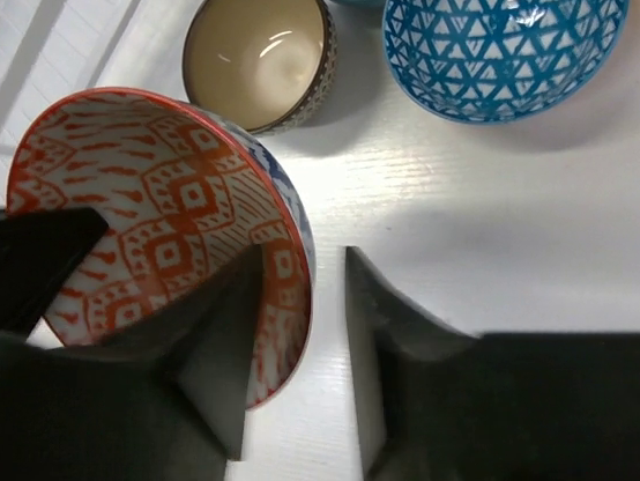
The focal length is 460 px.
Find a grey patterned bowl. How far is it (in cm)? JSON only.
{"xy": [260, 41], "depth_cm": 33.9}
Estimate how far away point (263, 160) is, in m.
0.134
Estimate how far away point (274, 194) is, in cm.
12.6
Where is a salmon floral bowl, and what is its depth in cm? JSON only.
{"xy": [184, 186], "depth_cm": 18.6}
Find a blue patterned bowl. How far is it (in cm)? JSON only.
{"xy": [505, 17], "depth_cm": 27.2}
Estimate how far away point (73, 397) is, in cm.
4.0
